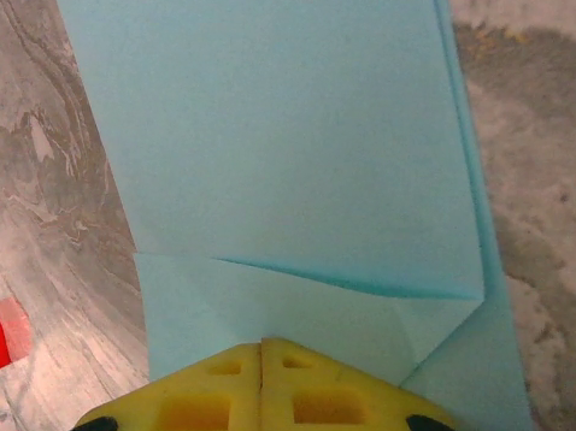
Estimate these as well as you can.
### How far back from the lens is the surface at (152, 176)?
Approx. 11.0 centimeters

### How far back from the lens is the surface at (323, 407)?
Approx. 7.4 centimeters

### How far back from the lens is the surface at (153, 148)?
Approx. 10.6 centimeters

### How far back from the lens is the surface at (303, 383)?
Approx. 7.5 centimeters

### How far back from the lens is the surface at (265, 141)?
Approx. 7.7 centimeters

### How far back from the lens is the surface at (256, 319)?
Approx. 9.6 centimeters

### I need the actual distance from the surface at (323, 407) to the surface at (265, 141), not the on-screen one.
Approx. 4.3 centimeters

